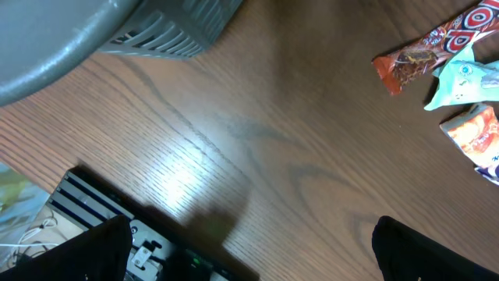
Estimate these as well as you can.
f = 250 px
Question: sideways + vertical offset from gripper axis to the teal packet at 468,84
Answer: Right 9.7 in; up 0.2 in

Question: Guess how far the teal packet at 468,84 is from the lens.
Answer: 11.1 in

